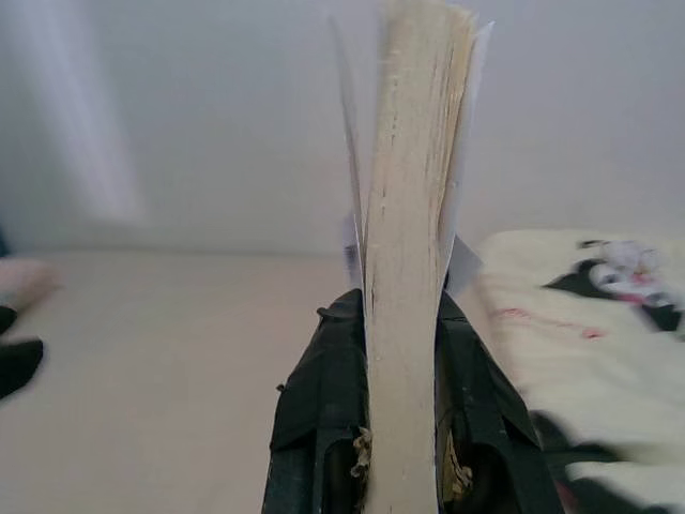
Operator: From the camera, how far is the spot at 382,223?
Robot: approximately 0.090 metres
Operator: Checking: how far is the spot at 239,298 from my camera right now?
Robot: approximately 0.817 metres
Operator: How far from the spot at 618,277 is the spot at 396,207?
Robot: approximately 0.751 metres
Operator: How far back from the lens is the spot at 51,44?
Robot: approximately 0.902 metres
Operator: Tell me if the spot at 576,393 is beyond 0.3 metres from the camera. Write 1 for yes and 0 for no.
Robot: 1
Operator: In this image, which is closer: the spot at 465,470 or the spot at 618,277?
Robot: the spot at 465,470
Operator: please estimate depth for the spot at 396,207
Robot: approximately 0.091 metres
